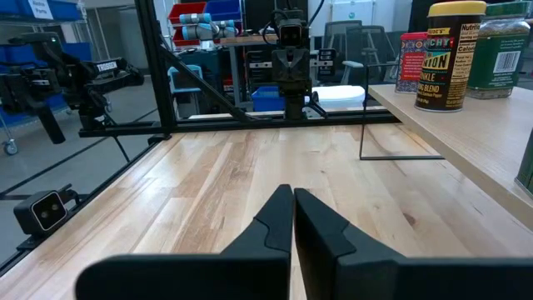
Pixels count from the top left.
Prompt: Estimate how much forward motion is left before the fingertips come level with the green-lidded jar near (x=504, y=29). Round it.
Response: 9 in

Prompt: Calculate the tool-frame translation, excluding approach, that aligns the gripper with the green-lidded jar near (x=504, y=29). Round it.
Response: right: 10 in; up: 3 in

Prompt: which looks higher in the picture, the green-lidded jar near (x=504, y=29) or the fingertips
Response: the green-lidded jar near (x=504, y=29)

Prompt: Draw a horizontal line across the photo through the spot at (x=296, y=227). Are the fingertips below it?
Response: no

